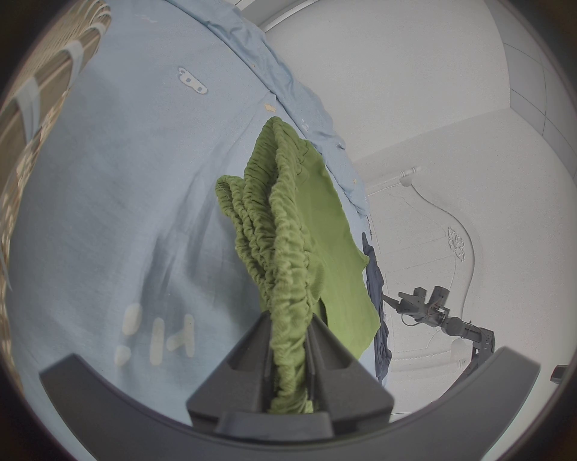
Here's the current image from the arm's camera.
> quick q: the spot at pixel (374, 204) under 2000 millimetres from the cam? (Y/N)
Y
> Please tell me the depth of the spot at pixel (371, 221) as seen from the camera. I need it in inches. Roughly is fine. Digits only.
44
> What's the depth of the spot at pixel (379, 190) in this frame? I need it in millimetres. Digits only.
1177
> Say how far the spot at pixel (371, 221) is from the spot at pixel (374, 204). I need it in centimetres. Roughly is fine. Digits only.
16
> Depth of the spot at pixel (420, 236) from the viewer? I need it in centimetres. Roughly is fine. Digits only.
83
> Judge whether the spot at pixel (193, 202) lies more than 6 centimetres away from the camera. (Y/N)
Y
